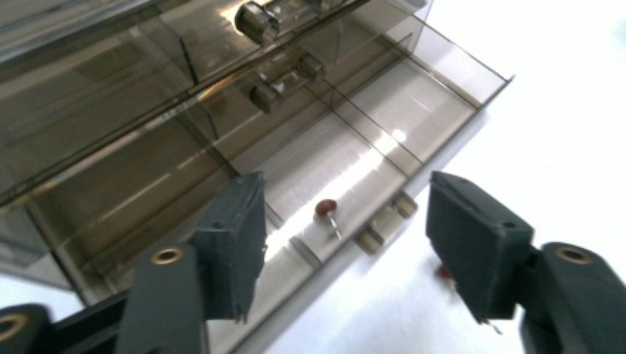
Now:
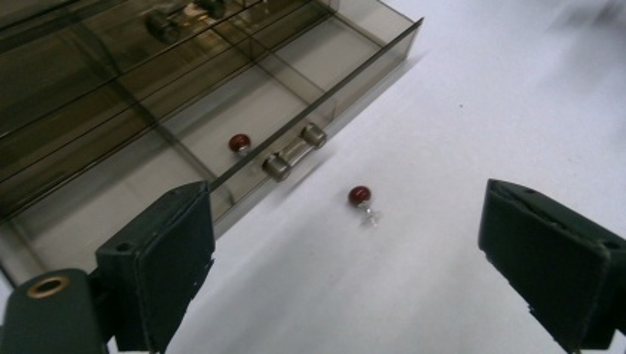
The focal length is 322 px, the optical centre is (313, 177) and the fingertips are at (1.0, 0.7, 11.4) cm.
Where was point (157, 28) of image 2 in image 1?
[261, 100]
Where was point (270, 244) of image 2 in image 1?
[359, 318]
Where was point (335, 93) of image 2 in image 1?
[429, 162]
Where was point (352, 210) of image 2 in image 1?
[439, 282]
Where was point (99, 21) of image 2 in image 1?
[210, 96]
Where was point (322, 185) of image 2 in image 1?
[407, 252]
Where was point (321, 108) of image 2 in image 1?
[414, 178]
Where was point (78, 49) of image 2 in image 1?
[188, 123]
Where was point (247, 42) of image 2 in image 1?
[330, 93]
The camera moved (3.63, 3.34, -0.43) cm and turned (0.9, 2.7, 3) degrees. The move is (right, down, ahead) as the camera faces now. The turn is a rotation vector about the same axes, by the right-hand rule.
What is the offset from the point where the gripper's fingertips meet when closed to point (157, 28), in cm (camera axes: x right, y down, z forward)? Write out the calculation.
Same point in image 1: (261, 100)
Lens distortion: small
Corrected for the turn = (261, 100) rotated by (-0.9, -2.7, -3) degrees = (242, 108)
Disparity in x = 242 − 157 = 85 px
Pixels from centre = 242 − 313 = -71 px
Depth = (focal length × move right − pixels from centre × move ahead) ÷ disparity = (322 × 3.63 − (-71) × (-0.43)) ÷ 85 = (1168.86 − 30.53) ÷ 85 = 1138.33 ÷ 85 = 13.4 cm
Right of the camera = (x − centre x) × depth ÷ focal length = (157 − 313) × 13.4 ÷ 322 = -6.5 cm
Down from the camera = (y − centre y) × depth ÷ focal length = (28 − 177) × 13.4 ÷ 322 = -6.2 cm
From the fingertips = (right, down, depth) − fingertips = (-6.5, -6.2, 13.4) − (1.0, 0.7, 11.4) = (-7.5, -6.9, 2.0) cm
Between the fingers? no
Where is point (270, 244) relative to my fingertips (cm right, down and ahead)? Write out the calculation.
Same point in image 1: (359, 318)
Lens distortion: small
Corrected for the turn = (359, 318) rotated by (-0.9, -2.7, -3) degrees = (351, 321)
Disparity in x = 351 − 270 = 81 px
Pixels from centre = 351 − 313 = 38 px
Depth = (focal length × move right − pixels from centre × move ahead) ÷ disparity = (322 × 3.63 − 38 × (-0.43)) ÷ 81 = (1168.86 − (-16.34)) ÷ 81 = 1185.2 ÷ 81 = 14.6 cm
Right of the camera = (x − centre x) × depth ÷ focal length = (270 − 313) × 14.6 ÷ 322 = -1.9 cm
Down from the camera = (y − centre y) × depth ÷ focal length = (244 − 177) × 14.6 ÷ 322 = 3.0 cm
From the fingertips = (right, down, depth) − fingertips = (-1.9, 3.0, 14.6) − (1.0, 0.7, 11.4) = (-2.9, 2.3, 3.2) cm
Between the fingers? no
